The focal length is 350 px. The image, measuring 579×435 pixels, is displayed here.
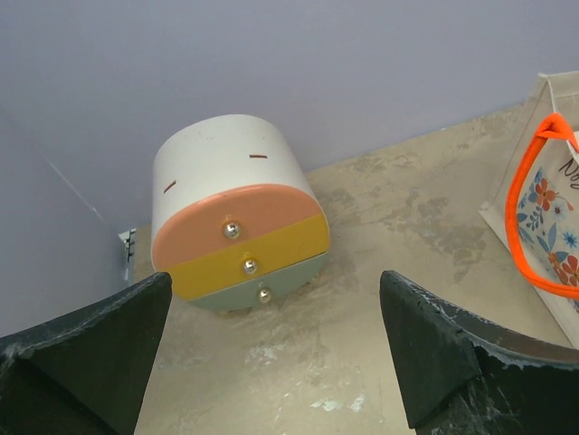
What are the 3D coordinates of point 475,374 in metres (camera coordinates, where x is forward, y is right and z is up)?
(0.073, 0.038, -0.032)

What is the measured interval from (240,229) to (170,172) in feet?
0.403

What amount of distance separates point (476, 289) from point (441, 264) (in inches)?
2.47

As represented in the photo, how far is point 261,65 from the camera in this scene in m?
0.578

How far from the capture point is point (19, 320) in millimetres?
430

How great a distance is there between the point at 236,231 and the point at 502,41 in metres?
0.623

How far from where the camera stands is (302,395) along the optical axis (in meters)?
0.477

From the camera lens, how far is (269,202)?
408 millimetres

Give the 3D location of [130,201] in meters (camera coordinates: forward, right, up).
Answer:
(0.704, -0.328, 0.038)

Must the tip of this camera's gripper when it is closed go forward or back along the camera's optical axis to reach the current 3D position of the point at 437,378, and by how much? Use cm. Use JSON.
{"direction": "back", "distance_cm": 5.7}

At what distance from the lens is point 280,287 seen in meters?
0.532

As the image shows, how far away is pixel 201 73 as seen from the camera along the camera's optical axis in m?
0.565

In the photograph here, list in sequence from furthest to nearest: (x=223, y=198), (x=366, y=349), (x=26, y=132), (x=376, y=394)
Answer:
(x=26, y=132), (x=366, y=349), (x=376, y=394), (x=223, y=198)

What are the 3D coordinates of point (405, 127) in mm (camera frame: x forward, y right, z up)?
(738, 235, 196)

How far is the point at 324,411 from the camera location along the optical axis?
46.0 cm

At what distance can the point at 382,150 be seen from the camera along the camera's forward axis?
0.749 metres

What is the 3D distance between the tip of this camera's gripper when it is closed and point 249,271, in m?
0.316

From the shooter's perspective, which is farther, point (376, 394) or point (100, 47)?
point (100, 47)

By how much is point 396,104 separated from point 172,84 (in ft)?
1.377

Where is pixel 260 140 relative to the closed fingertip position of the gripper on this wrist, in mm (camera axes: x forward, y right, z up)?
(317, -37, 131)

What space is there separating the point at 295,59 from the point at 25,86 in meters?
0.411

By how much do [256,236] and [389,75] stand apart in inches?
16.49

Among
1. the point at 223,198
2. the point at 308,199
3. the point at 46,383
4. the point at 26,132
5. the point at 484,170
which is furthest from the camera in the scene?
the point at 484,170

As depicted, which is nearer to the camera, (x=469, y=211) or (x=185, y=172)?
(x=185, y=172)

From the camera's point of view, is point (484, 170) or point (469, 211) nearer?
point (469, 211)

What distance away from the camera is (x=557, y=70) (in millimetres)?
728

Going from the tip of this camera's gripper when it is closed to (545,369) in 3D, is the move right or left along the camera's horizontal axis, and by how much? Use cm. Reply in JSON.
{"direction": "right", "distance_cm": 4.6}
